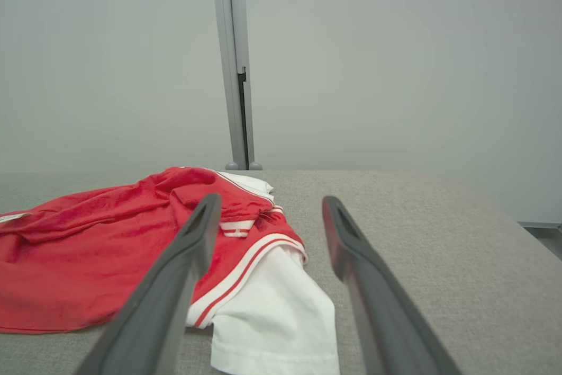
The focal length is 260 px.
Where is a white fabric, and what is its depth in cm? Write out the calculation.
Pixel: (274, 339)
Opposite edges: (216, 313), (334, 313)
Size in pixels = 334 - 216 = 118 px
Actual size: about 8.6 cm
Distance = focal length * actual size / size in pixels = 260 * 8.6 / 118 = 18.9 cm
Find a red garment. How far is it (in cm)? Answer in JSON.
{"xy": [51, 273], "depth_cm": 24.1}
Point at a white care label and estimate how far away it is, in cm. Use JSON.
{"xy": [3, 219], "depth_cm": 26.3}
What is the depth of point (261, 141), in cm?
72.4
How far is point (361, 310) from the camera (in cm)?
6.9
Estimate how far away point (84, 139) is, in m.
0.756
